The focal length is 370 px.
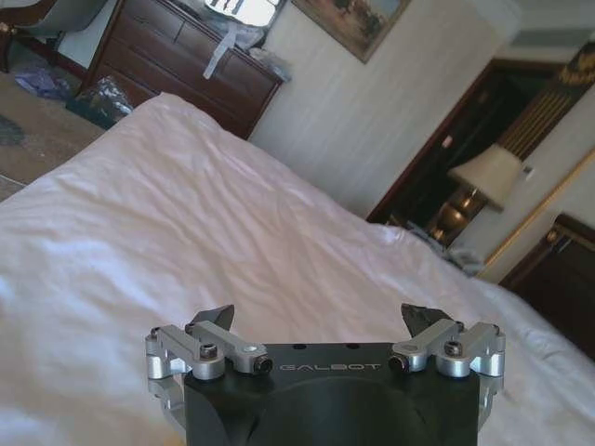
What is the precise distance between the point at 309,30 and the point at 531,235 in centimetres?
230.2

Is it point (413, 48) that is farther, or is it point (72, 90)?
point (413, 48)

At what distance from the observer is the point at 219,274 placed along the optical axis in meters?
0.554

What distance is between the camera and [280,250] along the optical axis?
2.557 ft

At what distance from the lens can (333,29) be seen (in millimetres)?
3052

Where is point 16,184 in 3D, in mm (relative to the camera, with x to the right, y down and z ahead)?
(-1132, -175, 1451)

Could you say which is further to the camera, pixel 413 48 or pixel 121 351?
pixel 413 48

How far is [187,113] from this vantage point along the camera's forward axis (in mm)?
1222

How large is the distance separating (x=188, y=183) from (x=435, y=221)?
2.204m

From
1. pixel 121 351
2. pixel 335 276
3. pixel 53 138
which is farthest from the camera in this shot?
pixel 53 138

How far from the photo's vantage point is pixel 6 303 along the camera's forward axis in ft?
1.071

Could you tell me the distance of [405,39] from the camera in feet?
10.460

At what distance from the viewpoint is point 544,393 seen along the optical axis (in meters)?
0.893

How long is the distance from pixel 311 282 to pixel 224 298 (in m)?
0.269

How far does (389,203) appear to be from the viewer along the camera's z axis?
12.318 feet

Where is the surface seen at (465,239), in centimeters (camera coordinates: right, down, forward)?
(120.5, 8.1, 265.9)

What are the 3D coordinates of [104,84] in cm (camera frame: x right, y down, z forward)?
(-133.9, -99.0, 249.6)

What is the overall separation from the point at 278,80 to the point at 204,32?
23.29 inches

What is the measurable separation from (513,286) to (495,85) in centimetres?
212.5

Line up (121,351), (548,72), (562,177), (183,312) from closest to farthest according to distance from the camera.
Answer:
(121,351) → (183,312) → (562,177) → (548,72)

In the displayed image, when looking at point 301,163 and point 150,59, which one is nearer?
point 150,59

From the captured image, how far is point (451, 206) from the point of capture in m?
2.512

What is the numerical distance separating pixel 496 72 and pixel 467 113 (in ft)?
1.372
